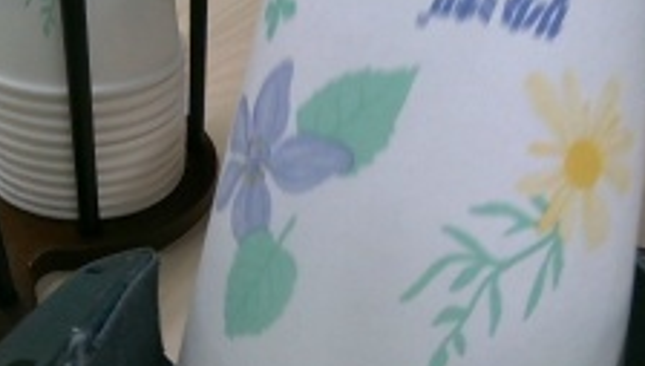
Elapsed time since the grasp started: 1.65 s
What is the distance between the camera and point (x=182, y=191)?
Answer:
241mm
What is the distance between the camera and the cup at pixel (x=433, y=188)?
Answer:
63mm
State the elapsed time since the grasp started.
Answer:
1.65 s
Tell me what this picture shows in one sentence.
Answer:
A close-up of a white, cup-like object printed with purple and yellow flowers and green leaves, with a stack of white cups in a dark holder behind it and dark gripper parts at the edges.
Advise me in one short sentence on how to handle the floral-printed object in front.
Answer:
Grip it gently by its sides so that it doesn't get crushed.
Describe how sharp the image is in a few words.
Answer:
Slightly blurry and soft.
